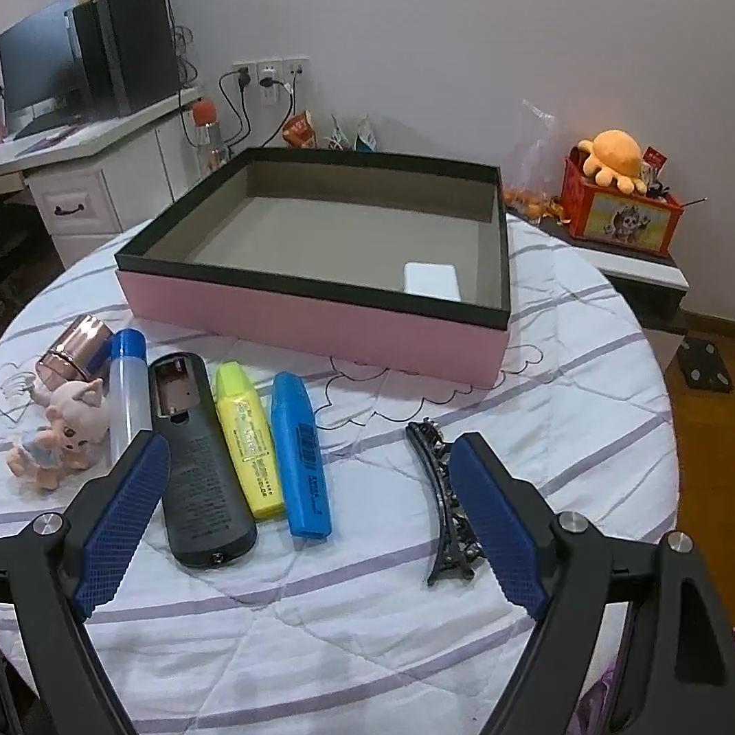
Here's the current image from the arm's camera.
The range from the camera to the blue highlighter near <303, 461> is 20.5 centimeters.
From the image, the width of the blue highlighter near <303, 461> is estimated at 2.3 centimeters.
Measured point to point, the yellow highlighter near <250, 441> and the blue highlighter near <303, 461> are 3.3 centimeters apart.
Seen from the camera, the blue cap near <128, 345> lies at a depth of 25.7 centimeters.
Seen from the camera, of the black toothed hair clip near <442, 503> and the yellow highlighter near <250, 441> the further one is the yellow highlighter.
